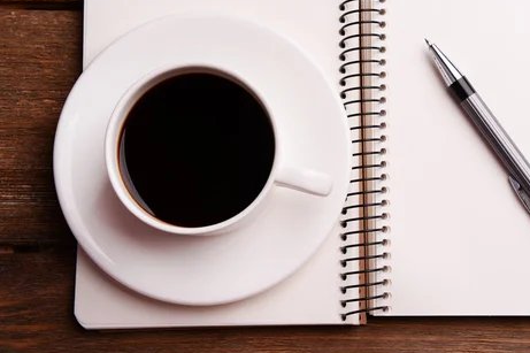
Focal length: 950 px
Q: How far is the white saucer at (240, 245) away from the coffee cup at (199, 152) (cm)? Round it.
A: Looks like 5 centimeters.
Q: If I'm looking through this camera, how far away is the white coffee cup at (275, 175) (cm)? Round it.
A: About 42 centimeters.
Q: Depth estimate for the metal spiral coil, please. Report lengths in cm. Round it.
A: Approximately 48 centimeters.
Q: Can you tell how far the ballpoint pen at (516, 166) is from the camera (cm)? Round it.
A: 47 centimeters or so.
Q: How far back from the lens is the coffee cup at (199, 152) (cm)? Round it.
A: Roughly 44 centimeters.
